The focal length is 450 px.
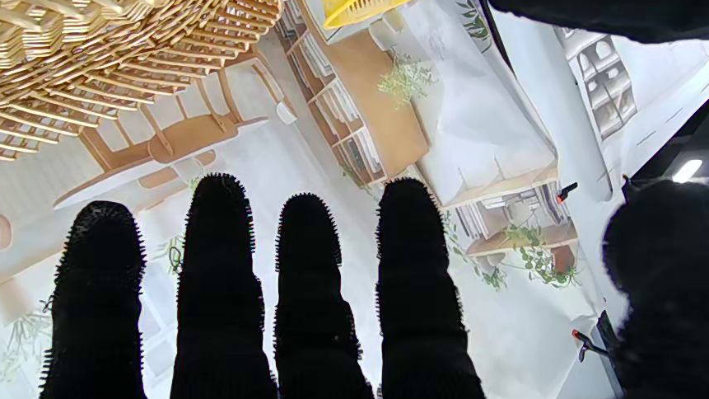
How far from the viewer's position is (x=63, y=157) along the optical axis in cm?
59.7

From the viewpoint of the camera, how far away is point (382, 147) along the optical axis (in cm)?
106.9

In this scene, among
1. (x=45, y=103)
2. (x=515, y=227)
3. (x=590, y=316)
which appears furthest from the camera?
(x=590, y=316)

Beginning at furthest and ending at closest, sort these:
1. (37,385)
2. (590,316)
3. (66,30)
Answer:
(590,316), (37,385), (66,30)

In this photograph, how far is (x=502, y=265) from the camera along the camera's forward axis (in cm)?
122.6

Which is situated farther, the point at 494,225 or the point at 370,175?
the point at 494,225

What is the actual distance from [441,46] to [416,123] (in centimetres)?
21.1

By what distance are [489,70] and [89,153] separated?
100.3 centimetres

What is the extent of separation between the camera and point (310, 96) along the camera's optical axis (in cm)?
99.1

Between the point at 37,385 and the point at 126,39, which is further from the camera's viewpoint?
the point at 37,385

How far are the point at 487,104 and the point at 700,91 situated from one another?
2.660m

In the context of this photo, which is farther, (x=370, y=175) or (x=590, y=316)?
(x=590, y=316)

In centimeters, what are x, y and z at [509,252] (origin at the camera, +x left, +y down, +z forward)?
(-41.1, 14.0, 125.3)

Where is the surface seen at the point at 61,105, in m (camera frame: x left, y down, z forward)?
(0.226, -0.072, 0.326)

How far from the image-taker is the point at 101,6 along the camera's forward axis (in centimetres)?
15.3

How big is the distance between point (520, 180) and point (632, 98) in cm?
172.6

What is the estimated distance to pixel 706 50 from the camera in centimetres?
318.0

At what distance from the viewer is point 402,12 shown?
1.139 metres

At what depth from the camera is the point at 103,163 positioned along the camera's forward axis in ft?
2.054

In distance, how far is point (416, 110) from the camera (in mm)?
1141

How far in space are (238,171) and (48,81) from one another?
1.527 feet

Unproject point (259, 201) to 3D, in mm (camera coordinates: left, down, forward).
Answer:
(169, 3, 790)

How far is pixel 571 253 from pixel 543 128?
1.242 feet
